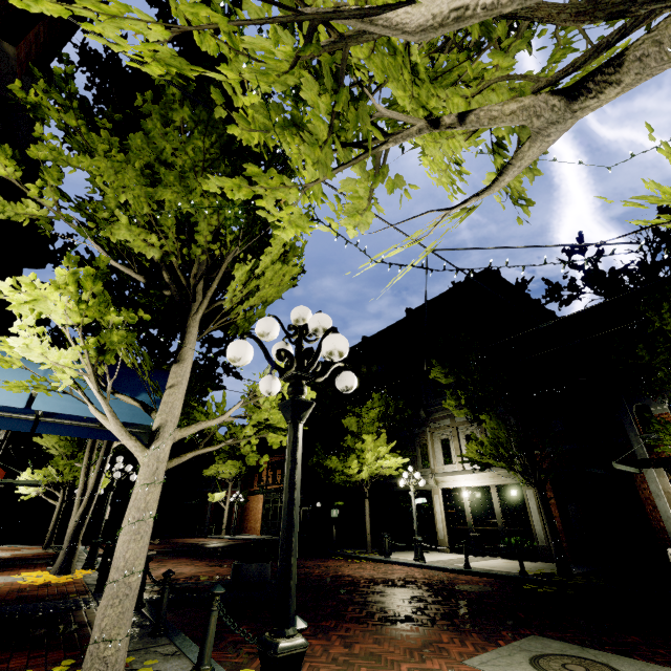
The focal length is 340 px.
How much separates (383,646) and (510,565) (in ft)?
33.7

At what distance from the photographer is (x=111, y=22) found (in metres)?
1.29

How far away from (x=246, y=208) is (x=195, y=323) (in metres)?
1.97

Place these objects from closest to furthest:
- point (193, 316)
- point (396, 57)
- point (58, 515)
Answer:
point (396, 57)
point (193, 316)
point (58, 515)

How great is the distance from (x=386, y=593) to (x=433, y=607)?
66.9 inches

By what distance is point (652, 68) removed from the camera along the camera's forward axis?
1.01 meters

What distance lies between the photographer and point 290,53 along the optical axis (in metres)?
1.27

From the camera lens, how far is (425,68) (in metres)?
1.97

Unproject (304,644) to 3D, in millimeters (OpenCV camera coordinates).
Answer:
(-219, 2191, 2381)

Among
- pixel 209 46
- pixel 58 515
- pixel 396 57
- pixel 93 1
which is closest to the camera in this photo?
pixel 93 1

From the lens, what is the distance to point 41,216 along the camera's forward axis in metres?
4.47

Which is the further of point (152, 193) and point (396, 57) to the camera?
point (152, 193)

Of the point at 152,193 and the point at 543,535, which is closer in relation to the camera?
the point at 152,193

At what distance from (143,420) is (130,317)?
8.49 feet

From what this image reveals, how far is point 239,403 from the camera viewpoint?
5.18 m

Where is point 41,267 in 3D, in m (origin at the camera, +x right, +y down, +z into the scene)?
(-7.50, -1.72, 8.55)

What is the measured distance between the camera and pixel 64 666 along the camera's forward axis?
423cm

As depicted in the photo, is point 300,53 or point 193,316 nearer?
point 300,53

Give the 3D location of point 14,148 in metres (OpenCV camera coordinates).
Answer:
(-5.43, -3.16, 5.67)

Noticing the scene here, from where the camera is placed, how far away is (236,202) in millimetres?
4961

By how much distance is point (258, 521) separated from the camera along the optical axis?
32.0 m

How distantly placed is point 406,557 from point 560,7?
18.2m

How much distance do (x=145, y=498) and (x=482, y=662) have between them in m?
5.03
